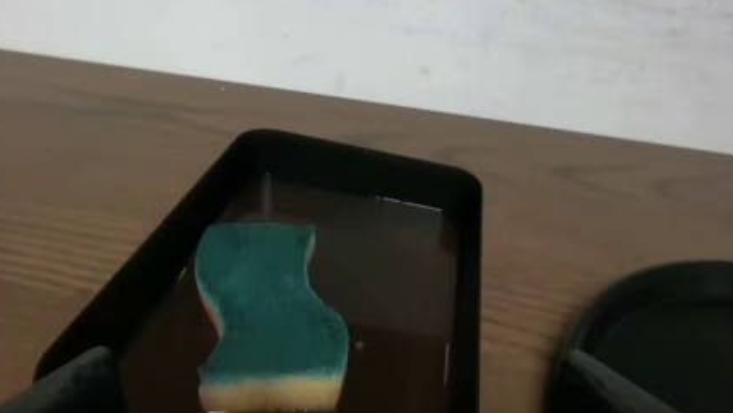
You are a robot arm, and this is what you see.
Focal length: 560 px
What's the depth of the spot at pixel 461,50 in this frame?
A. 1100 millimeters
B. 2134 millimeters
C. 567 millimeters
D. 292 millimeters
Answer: C
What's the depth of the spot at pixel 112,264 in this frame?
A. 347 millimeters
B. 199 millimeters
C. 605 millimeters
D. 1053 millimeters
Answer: A
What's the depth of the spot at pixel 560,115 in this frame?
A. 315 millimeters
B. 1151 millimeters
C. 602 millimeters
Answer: C
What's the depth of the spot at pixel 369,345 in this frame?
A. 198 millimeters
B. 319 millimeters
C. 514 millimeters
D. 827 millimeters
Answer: B
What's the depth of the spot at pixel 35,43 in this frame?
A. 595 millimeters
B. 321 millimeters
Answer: A
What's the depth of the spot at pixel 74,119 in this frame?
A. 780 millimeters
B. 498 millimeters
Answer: B
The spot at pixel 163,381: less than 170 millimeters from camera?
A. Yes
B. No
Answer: B
